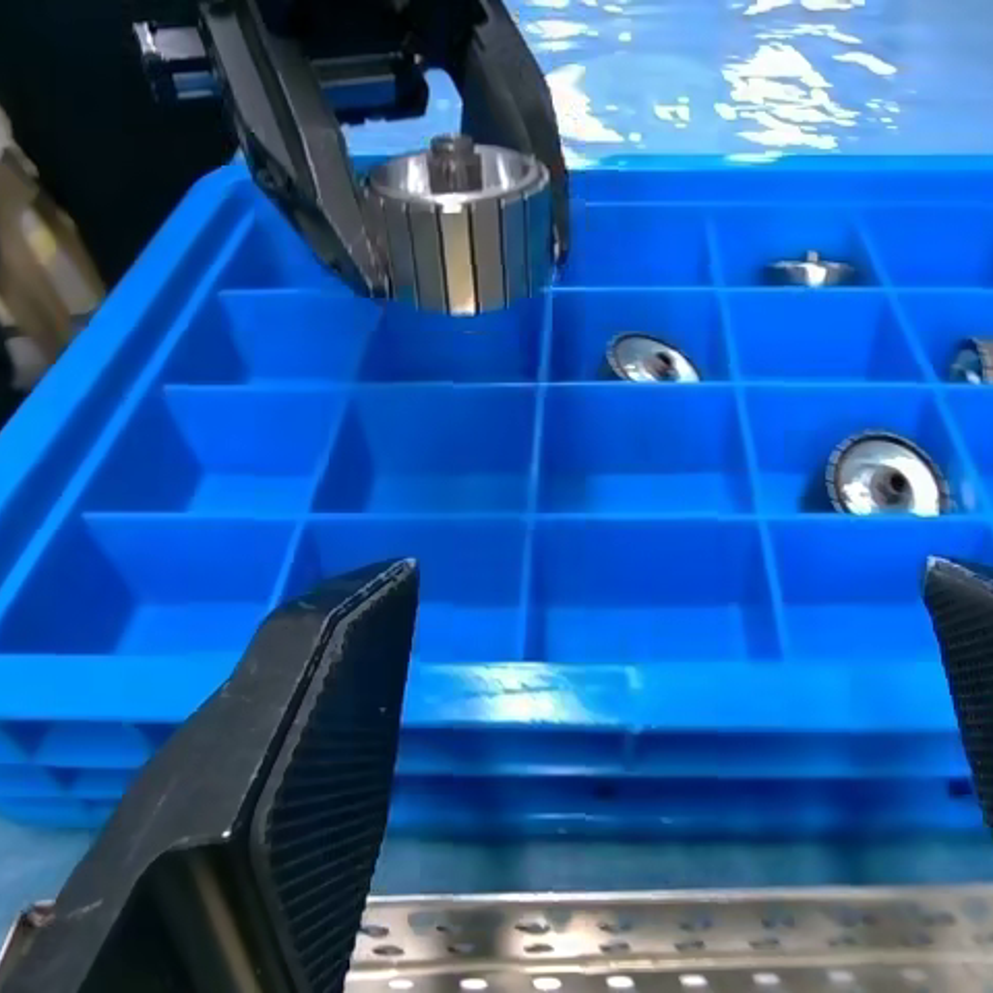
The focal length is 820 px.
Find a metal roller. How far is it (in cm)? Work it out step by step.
Location: (464, 207)
Edge pixels: (454, 135), (465, 315)
Apparent span = √((465 − 454)² + (315 − 135)²) = 180 px
Actual span ≈ 3.0 cm
Distance = focal length × actual span ÷ apparent span = 820 × 3.0 ÷ 180 = 13.7 cm
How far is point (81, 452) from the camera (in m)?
0.195
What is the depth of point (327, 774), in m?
0.069
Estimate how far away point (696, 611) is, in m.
0.205
